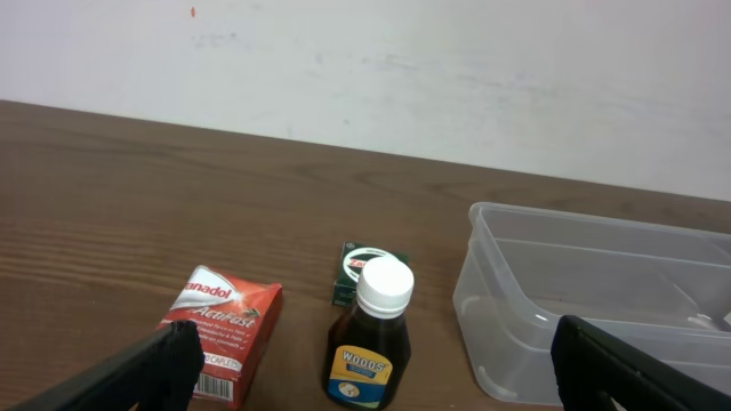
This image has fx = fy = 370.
the dark green ointment box @ x=359, y=252 forward distance from tips along the approach axis = 0.22m.
